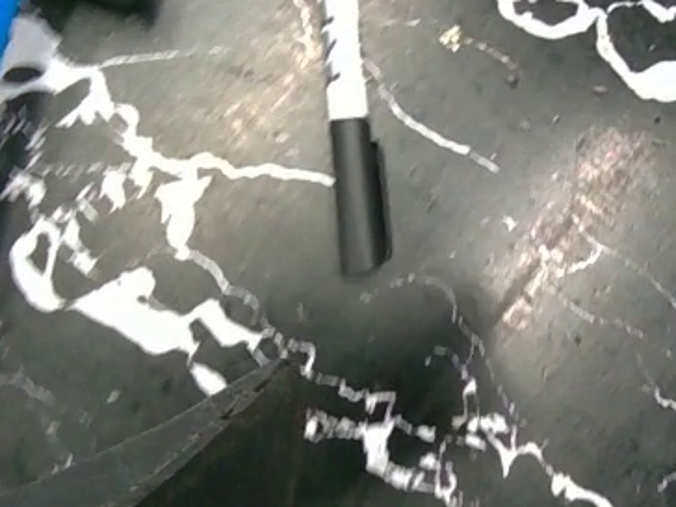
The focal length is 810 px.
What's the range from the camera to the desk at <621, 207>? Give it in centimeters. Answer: 22.8 cm.
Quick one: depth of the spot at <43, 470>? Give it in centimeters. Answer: 22.8 cm.
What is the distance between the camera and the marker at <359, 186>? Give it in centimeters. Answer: 22.4 cm.
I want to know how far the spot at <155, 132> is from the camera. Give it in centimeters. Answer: 22.5 cm.
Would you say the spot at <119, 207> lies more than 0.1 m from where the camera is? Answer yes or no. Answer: Yes.
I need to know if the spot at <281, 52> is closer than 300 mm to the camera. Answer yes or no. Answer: Yes.
